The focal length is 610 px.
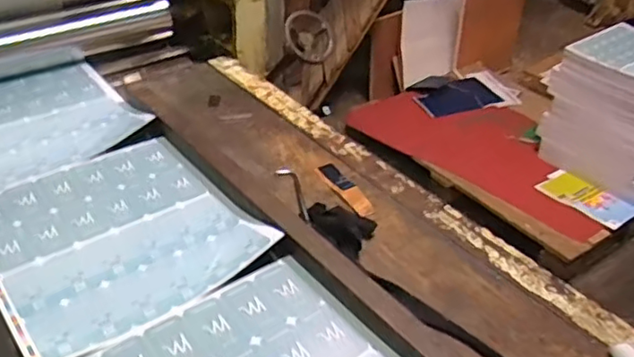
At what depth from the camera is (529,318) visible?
80.9cm

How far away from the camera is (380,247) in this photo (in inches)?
35.52

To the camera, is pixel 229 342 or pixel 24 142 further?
pixel 24 142

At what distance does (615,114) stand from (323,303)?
1.630 meters

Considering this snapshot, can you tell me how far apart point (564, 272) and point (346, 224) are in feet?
5.161

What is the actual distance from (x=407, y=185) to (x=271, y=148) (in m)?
0.256

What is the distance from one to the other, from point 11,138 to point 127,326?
53.0cm

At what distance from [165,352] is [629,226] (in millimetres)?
1841

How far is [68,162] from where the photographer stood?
41.05 inches

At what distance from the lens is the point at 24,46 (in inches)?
53.84

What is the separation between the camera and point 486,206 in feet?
6.726

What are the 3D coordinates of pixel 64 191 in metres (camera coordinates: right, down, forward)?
(-0.407, 0.020, 0.978)

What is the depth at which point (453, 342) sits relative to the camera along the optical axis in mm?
744

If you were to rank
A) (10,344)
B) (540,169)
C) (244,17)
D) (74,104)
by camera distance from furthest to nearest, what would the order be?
(540,169) → (244,17) → (74,104) → (10,344)

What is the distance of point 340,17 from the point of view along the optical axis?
9.449 ft

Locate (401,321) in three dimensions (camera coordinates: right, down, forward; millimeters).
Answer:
(103, 174, 736)

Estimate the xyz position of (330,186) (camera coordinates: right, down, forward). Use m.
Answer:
(0.023, 0.014, 1.021)

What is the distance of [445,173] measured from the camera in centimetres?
227.0

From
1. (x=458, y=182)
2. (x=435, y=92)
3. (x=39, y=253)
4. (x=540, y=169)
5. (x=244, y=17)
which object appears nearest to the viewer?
(x=39, y=253)

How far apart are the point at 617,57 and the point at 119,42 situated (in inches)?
64.11

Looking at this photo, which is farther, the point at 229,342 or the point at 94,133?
the point at 94,133

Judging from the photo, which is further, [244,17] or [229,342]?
[244,17]

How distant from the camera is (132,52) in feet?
4.509
